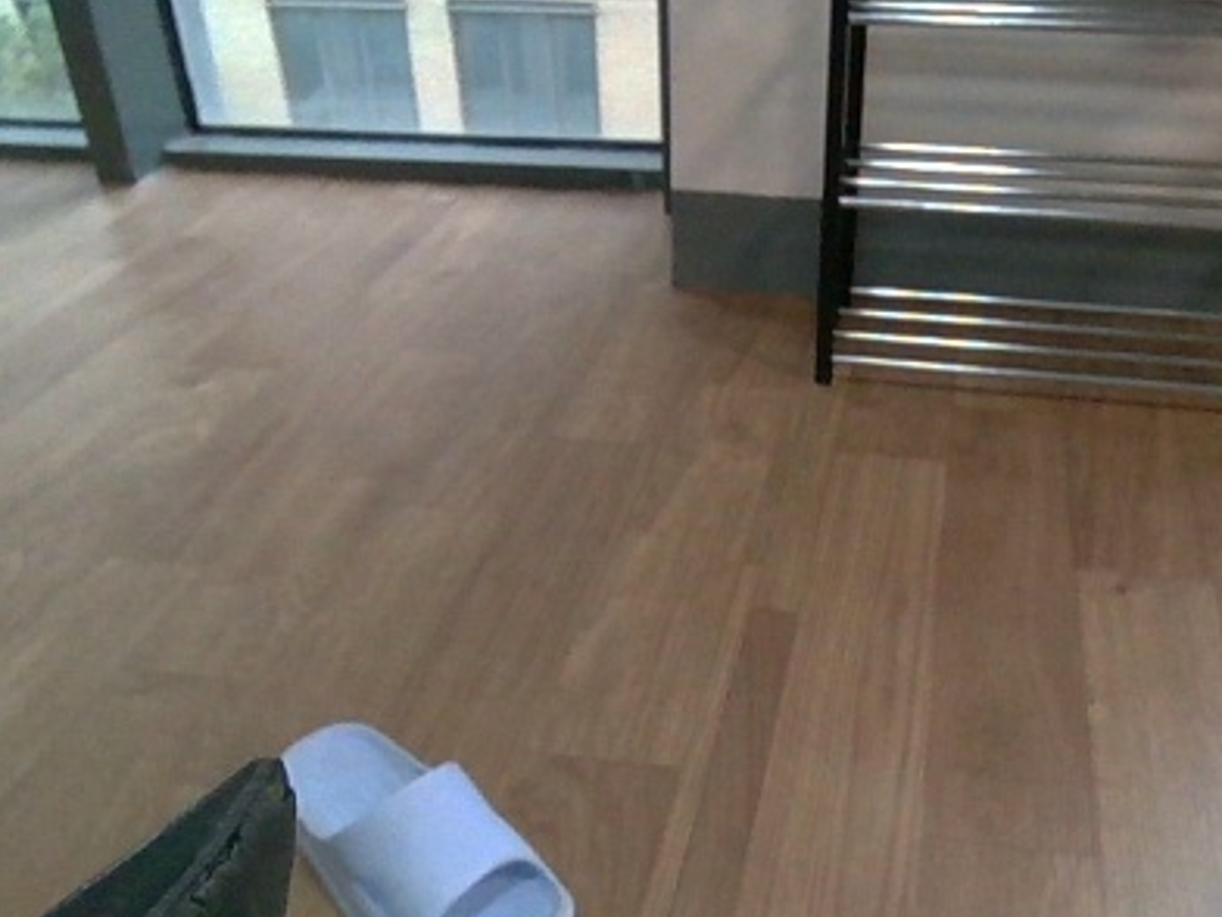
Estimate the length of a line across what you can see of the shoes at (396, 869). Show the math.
True size: about 9.9 cm
Edge pixels: (344, 916), (482, 793)
Apparent size = sqrt((482 - 344)^2 + (916 - 793)^2) = 185 px
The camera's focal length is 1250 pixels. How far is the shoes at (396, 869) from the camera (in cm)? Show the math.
Distance from the camera = focal length * true size / apparent size = 1250 * 9.9 / 185 = 66.9 cm
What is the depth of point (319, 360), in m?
1.34
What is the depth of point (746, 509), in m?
1.07
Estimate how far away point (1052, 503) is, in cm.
106.8
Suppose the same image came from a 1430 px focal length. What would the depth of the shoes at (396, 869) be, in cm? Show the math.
Distance from the camera = focal length * true size / apparent size = 1430 * 9.9 / 185 = 76.5 cm
